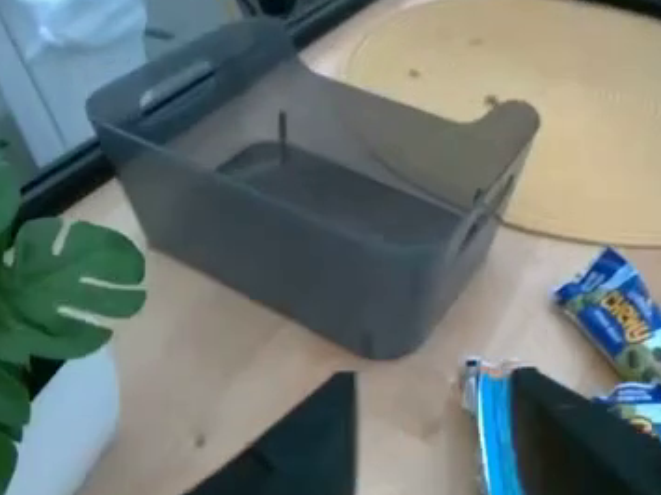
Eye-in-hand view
- Give me the range from the camera to the spot at pixel x=626, y=123. Give it in cm.
- Approximately 43.7 cm.
- Is the spot at pixel x=660, y=469 out past 4 cm from the camera? (Y/N)
- Y.
- Give the depth of the spot at pixel x=593, y=466 relative to the camera. Give it in cm.
- Depth: 7.0 cm.
- Which lies at the greater depth: the spot at pixel x=507, y=369 or the spot at pixel x=375, y=261?
- That would be the spot at pixel x=507, y=369.
- The spot at pixel x=509, y=259 is how far from the camera? Give it in cm.
- The camera is 33.4 cm from the spot at pixel x=509, y=259.
